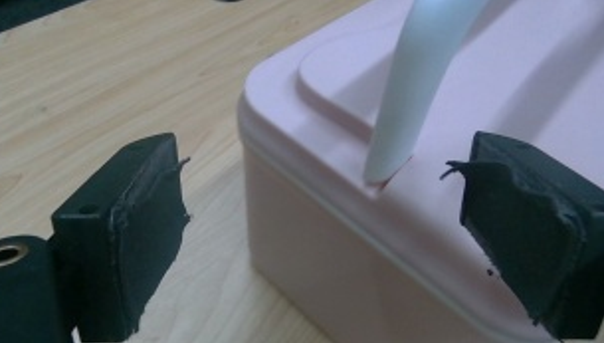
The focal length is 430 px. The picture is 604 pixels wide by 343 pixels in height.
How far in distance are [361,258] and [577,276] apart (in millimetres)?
109

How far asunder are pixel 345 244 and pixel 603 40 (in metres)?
0.161

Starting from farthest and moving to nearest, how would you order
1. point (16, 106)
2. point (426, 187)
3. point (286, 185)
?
point (16, 106), point (286, 185), point (426, 187)

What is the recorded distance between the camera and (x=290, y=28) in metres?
0.465

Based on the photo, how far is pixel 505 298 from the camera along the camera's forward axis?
13.0cm

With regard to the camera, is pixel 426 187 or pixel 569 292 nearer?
pixel 569 292

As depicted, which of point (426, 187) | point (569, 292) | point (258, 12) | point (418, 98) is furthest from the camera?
point (258, 12)

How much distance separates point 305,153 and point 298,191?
2.6 cm

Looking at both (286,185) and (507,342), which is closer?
(507,342)

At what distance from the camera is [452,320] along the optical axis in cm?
15.5

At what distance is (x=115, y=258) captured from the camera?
7.2 cm

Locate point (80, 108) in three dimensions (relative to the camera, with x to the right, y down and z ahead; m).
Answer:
(-0.190, -0.054, 0.364)

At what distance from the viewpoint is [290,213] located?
0.203 meters

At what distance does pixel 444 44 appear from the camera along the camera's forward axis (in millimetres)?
109

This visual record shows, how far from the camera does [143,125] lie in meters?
0.357

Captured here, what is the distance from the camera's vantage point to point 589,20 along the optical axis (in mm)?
220

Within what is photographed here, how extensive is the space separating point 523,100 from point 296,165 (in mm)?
97

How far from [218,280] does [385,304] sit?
128mm

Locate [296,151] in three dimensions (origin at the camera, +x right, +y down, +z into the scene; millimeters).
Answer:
(-2, -8, 166)

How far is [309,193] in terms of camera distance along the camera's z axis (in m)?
0.171

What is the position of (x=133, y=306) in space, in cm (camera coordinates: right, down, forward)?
(-3.1, 2.5, 7.7)

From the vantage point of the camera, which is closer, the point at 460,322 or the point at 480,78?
the point at 460,322

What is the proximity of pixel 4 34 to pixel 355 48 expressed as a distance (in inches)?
15.74
